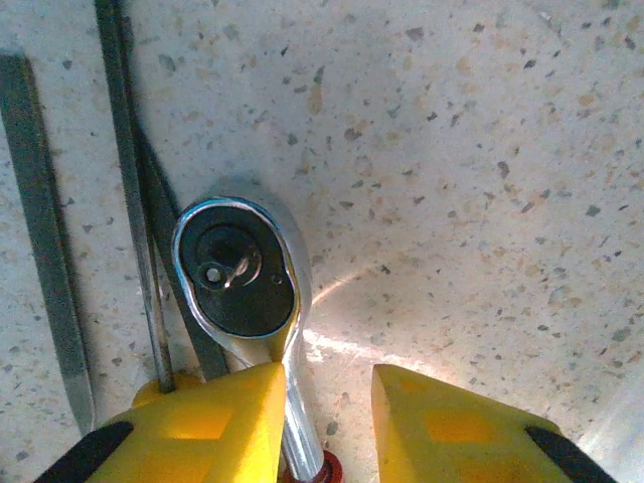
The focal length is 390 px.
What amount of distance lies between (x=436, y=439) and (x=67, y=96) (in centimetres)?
10.1

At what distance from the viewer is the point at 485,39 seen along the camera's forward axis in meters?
0.08

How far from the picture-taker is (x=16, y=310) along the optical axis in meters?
0.10

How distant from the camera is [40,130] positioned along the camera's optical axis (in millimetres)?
84

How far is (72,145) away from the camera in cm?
8.6

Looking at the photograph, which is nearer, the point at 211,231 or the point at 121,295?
the point at 211,231

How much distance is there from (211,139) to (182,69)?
0.01 meters

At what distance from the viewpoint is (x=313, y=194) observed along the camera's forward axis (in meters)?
0.09

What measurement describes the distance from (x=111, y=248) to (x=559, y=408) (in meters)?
0.13

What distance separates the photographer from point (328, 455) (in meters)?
0.12

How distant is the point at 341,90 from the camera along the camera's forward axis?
8.3 centimetres

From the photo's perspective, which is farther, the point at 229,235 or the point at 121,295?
the point at 121,295

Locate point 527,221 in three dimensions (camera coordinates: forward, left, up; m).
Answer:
(0.094, -0.050, 0.005)

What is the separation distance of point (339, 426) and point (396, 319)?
0.04 meters

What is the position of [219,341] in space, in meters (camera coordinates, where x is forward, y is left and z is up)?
(0.088, 0.023, -0.023)

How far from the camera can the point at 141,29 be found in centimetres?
7.8
